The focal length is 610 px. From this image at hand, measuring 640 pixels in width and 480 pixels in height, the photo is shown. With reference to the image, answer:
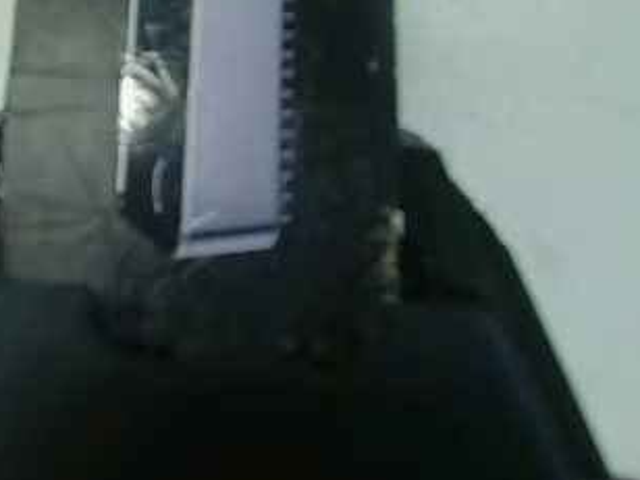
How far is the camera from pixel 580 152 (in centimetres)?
14.7

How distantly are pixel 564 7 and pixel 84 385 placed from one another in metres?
0.147

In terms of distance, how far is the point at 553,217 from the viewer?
5.54 inches

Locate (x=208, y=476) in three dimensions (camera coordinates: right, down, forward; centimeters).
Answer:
(-0.8, 1.7, 4.6)

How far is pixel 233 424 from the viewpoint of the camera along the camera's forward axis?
0.163ft

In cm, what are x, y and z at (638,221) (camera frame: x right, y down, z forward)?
(6.7, -0.5, 14.9)

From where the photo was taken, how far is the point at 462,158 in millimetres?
134

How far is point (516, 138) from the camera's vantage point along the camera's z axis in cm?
14.1

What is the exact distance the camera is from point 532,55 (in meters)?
0.148

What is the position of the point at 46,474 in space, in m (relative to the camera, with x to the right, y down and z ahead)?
(-0.019, 0.017, 0.043)

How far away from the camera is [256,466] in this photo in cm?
4.8

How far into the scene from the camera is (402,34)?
13.5cm

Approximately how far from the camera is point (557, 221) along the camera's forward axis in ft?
0.462
